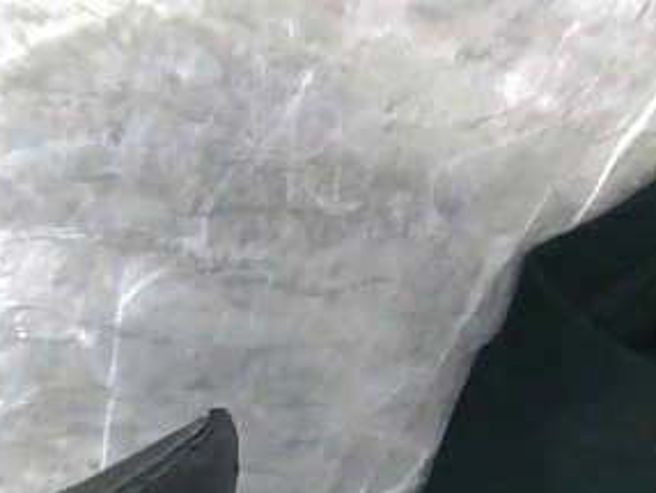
Estimate the distance from the camera to point x=274, y=154. Use centimeters. Format: JSON
Answer:
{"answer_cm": 19.5}
What's the camera depth reading for point x=276, y=280? Use centimeters. Format: JSON
Answer:
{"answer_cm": 20.0}
How far is point x=597, y=400 from me, looking through this camera? Use centimeters. Format: JSON
Answer:
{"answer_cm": 21.5}
Out of point x=83, y=118 and point x=615, y=333, which is closer in? Format: JSON
Answer:
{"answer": "point x=83, y=118"}
